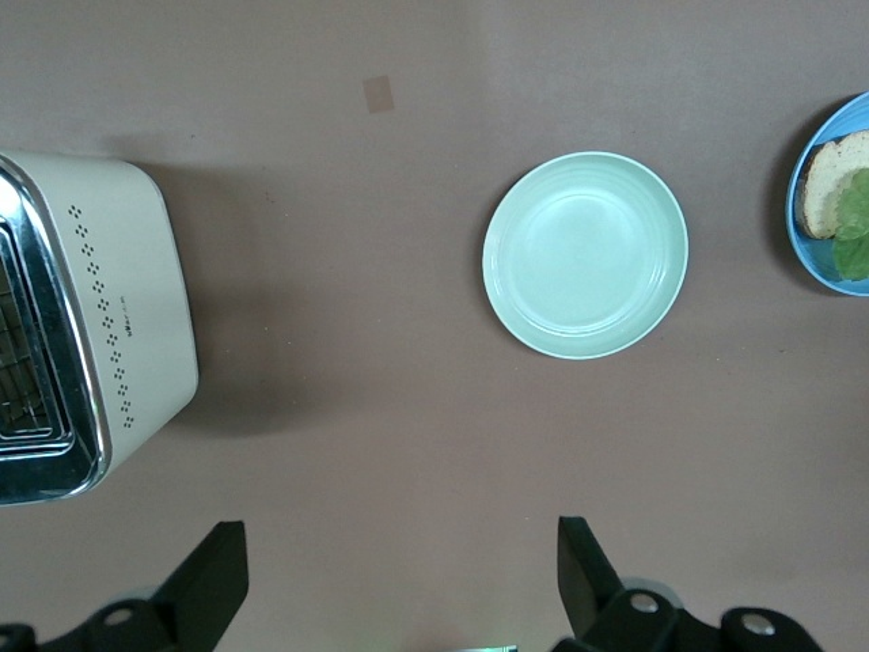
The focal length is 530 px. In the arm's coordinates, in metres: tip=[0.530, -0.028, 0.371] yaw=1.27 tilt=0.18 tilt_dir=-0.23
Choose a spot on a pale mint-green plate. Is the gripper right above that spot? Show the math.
Pale mint-green plate: at (587, 238)
Where the gripper would land: (422, 292)
Offset right in the picture ≈ 0.162 m
Offset up in the picture ≈ 0.050 m
Picture right, in the arm's axes = (cos(yaw), sin(yaw)) = (cos(1.27), sin(1.27)) = (0.296, 0.955)
Picture up, in the arm's axes = (-sin(yaw), cos(yaw)) = (-0.955, 0.296)
Move = offset right · picture right + offset up · picture up = 0.162 · (0.296, 0.955) + 0.050 · (-0.955, 0.296) = (0.000, 0.170) m
New position = tip + move = (0.530, -0.028) + (0.000, 0.170) = (0.530, 0.142) m
Length of the move = √(0.000² + 0.170²) = 0.170 m
Lined up (within 0.02 m)? 0.170 ≥ 0.02, so no
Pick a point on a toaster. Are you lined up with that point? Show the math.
Toaster: at (98, 349)
Where the gripper would land: (422, 292)
Offset right in the picture ≈ -0.228 m
Offset up in the picture ≈ -0.002 m
Picture right, in the arm's axes = (cos(yaw), sin(yaw)) = (cos(1.27), sin(1.27)) = (0.296, 0.955)
Picture up, in the arm's axes = (-sin(yaw), cos(yaw)) = (-0.955, 0.296)
Move = offset right · picture right + offset up · picture up = -0.228 · (0.296, 0.955) + (-0.002) · (-0.955, 0.296) = (-0.066, -0.218) m
New position = tip + move = (0.530, -0.028) + (-0.066, -0.218) = (0.464, -0.246) m
Length of the move = √((-0.066)² + (-0.218)²) = 0.228 m
Lined up (within 0.02 m)? 0.228 ≥ 0.02, so no
